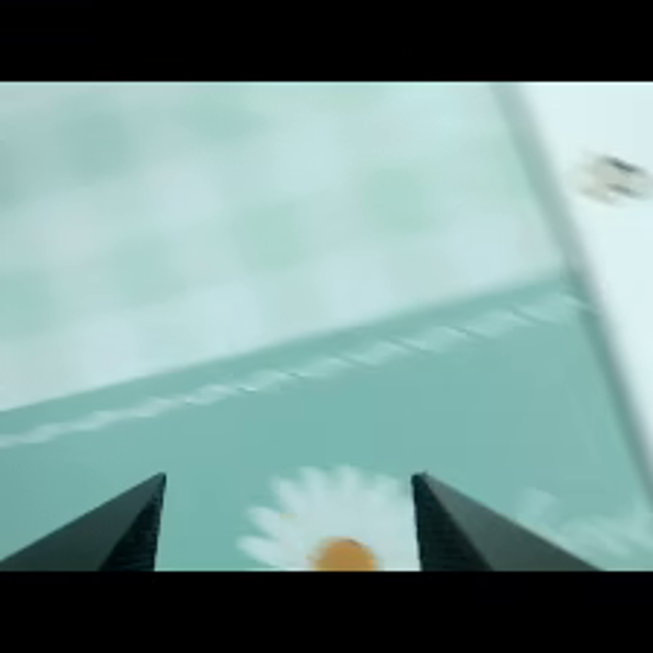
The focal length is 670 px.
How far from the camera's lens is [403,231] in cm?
41.0

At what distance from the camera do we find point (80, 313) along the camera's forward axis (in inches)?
16.27

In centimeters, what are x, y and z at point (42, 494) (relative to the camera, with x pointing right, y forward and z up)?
(-14.8, 41.0, -8.0)

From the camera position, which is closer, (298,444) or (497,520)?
(497,520)

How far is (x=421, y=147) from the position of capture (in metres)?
0.411

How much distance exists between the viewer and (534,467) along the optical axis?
389mm

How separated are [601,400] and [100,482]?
0.304 meters

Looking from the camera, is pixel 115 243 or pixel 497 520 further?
pixel 115 243

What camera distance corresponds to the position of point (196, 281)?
16.12 inches

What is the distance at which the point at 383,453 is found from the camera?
0.393 metres

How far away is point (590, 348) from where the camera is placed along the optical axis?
39.8cm

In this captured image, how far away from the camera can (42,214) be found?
1.374 feet

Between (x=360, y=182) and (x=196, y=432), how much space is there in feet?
0.603

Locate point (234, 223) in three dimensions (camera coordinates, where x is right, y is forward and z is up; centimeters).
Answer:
(-3.0, 41.2, 8.7)

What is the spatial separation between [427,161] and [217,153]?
13.0 cm

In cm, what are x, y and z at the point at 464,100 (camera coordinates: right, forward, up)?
(11.3, 41.7, 16.4)

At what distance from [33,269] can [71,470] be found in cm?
12.7

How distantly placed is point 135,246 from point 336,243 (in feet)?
0.407

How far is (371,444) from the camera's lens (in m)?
0.394

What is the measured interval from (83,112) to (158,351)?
159 mm
